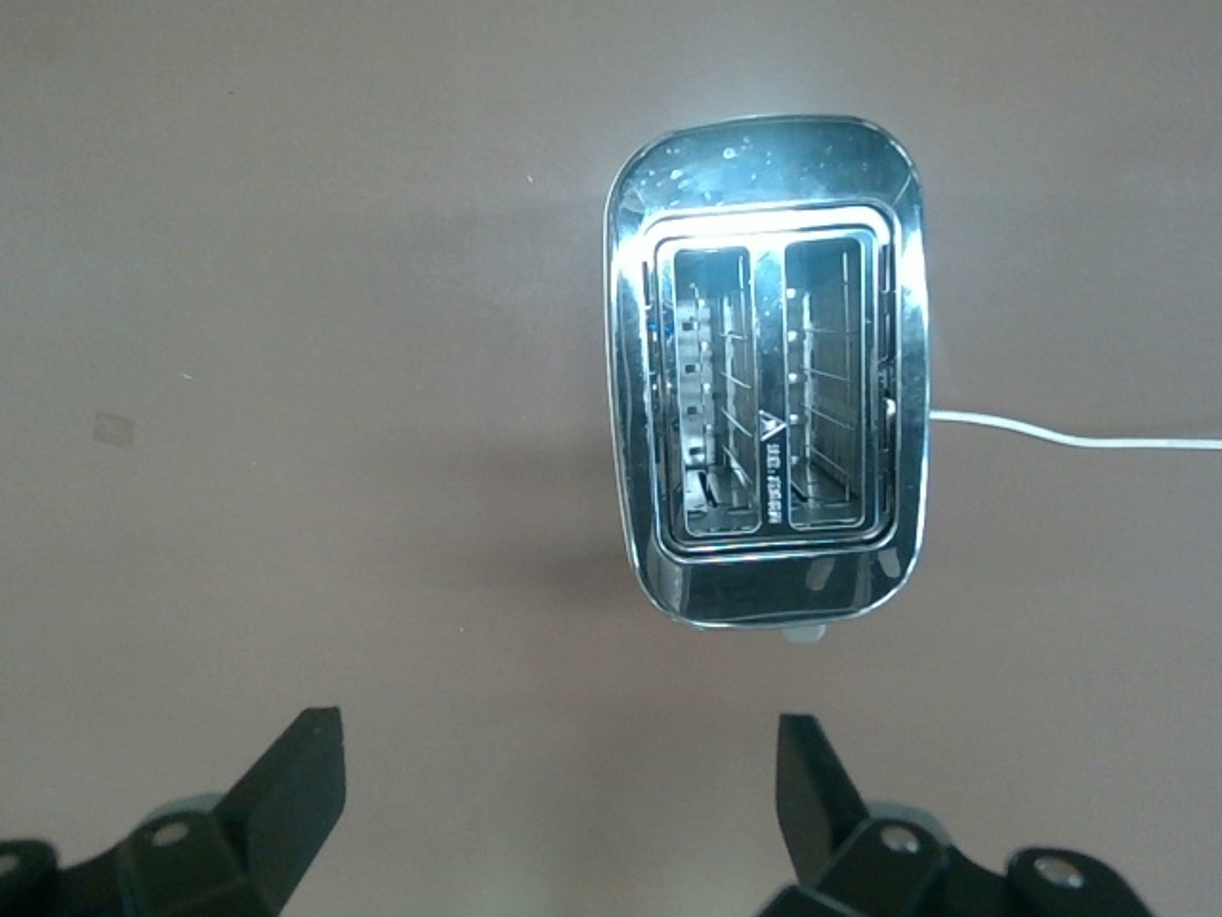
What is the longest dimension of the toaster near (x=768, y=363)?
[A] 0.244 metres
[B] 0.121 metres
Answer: A
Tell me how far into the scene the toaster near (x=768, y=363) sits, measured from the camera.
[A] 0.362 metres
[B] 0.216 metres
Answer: A
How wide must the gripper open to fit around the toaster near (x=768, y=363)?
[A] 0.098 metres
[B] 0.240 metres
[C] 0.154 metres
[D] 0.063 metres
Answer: C
